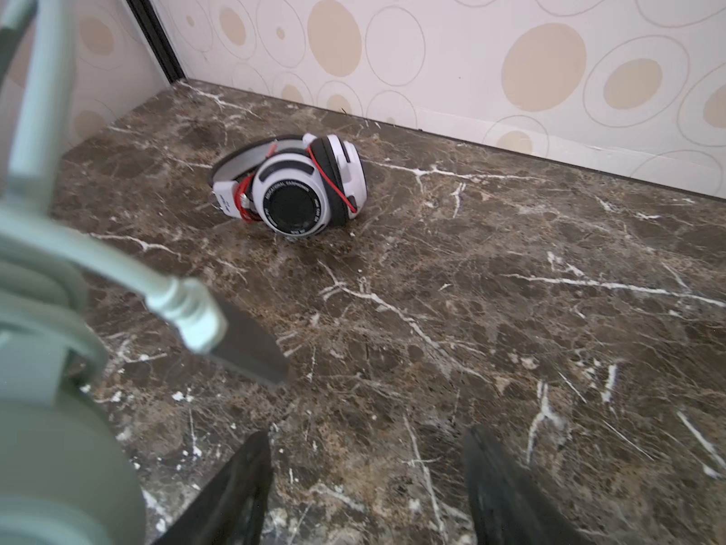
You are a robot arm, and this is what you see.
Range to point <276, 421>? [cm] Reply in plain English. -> The depth of point <276, 421> is 28.5 cm.
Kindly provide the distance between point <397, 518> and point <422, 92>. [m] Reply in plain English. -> The estimated distance from point <422, 92> to point <397, 518> is 0.545 m.
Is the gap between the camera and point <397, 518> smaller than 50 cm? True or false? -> True
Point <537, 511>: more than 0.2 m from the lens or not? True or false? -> False
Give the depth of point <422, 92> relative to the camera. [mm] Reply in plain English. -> Point <422, 92> lies at roughly 513 mm from the camera.
